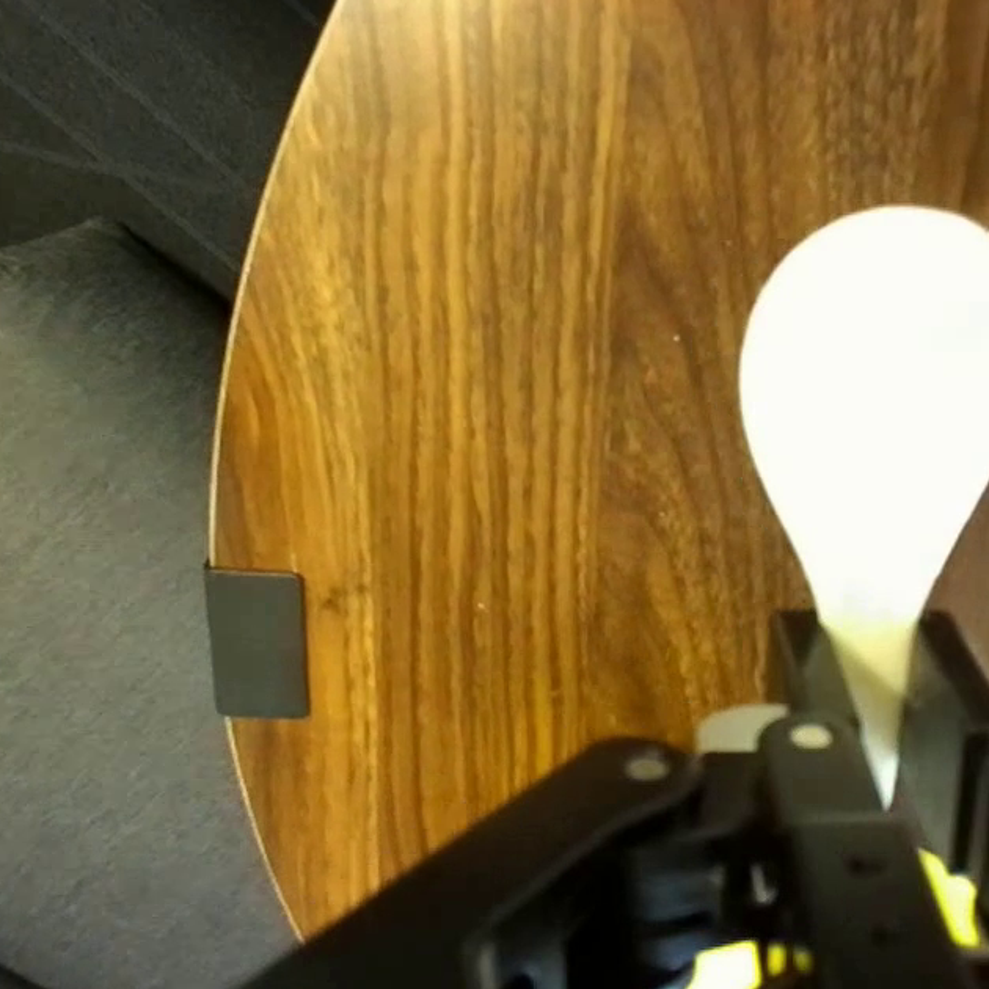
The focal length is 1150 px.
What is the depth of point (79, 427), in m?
0.991
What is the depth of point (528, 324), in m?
0.301
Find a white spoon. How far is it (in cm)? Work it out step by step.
Position in the image: (887, 375)
Edges: (739, 401), (977, 502)
Size in pixels = √((977 - 739)² + (502 - 401)²) = 259 px
Physical size ≈ 3.6 cm
Distance from the camera = focal length · physical size / size in pixels = 1150 · 3.6 / 259 = 16.0 cm
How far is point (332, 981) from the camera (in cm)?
8.9
